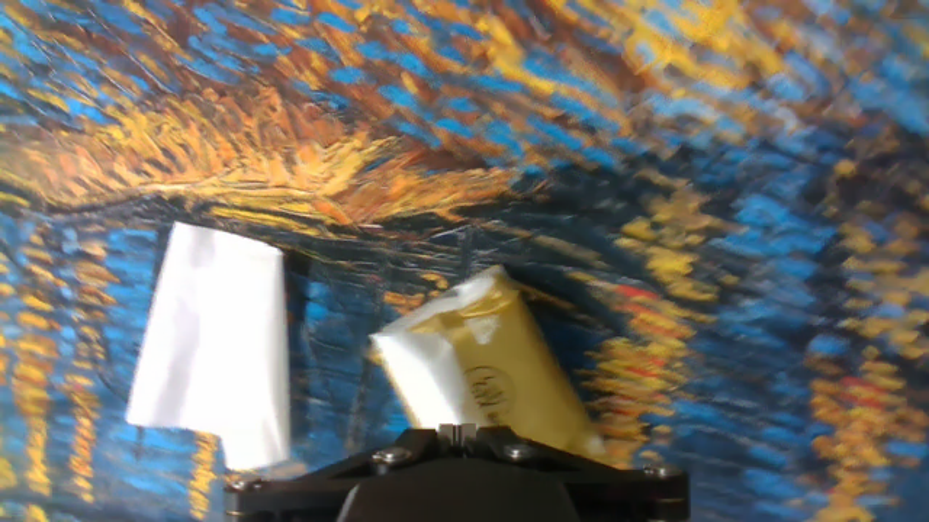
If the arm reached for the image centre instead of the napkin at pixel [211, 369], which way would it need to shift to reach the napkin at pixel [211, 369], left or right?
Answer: left
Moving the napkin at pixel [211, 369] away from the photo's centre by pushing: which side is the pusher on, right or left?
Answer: right
